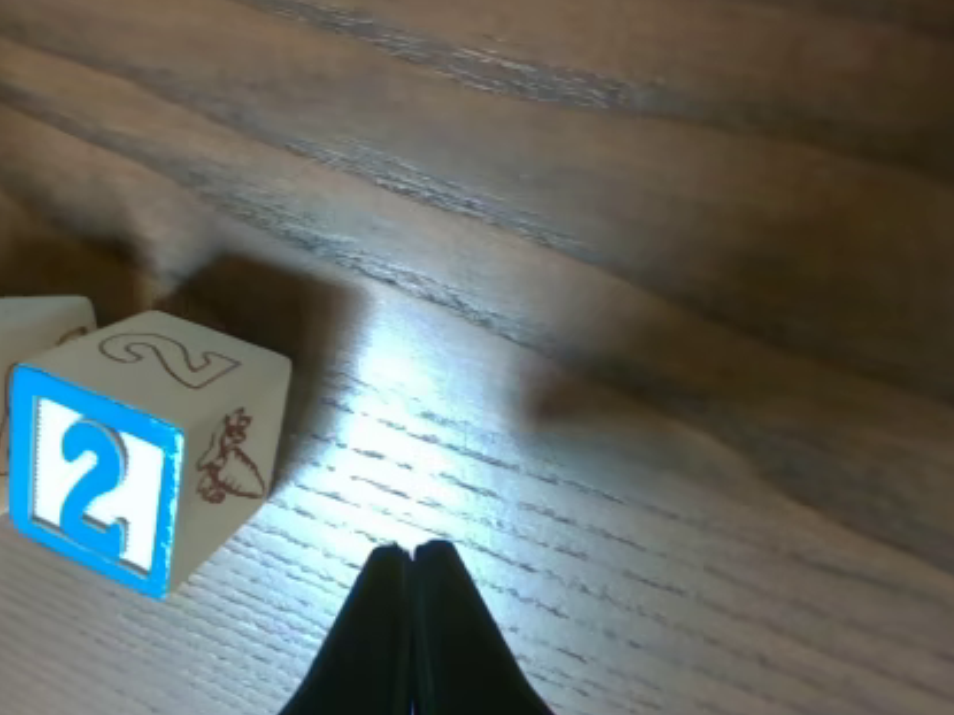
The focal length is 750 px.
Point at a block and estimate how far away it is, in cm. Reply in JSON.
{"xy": [145, 403], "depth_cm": 10.0}
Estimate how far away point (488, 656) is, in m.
0.068
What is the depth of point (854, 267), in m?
0.092
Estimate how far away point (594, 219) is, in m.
0.102
